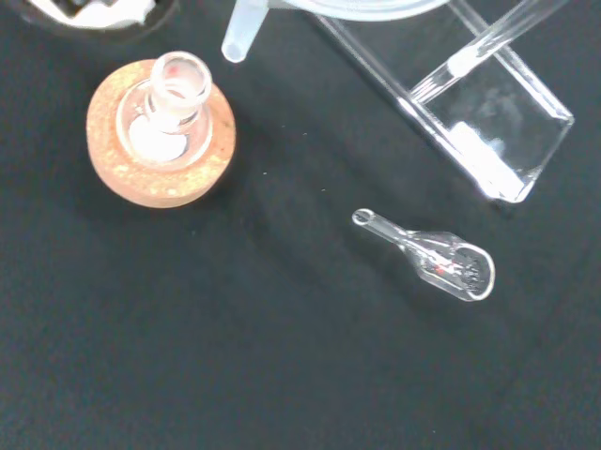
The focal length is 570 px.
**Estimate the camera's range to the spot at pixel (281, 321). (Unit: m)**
0.350 m

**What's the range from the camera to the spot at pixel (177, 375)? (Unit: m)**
0.324 m

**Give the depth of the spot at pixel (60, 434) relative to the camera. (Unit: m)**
0.299 m

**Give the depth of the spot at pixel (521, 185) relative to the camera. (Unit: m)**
0.432 m

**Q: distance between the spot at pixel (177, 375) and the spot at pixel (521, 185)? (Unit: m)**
0.282 m

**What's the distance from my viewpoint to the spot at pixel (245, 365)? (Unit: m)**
0.338 m

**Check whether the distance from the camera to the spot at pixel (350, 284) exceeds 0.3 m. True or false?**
True

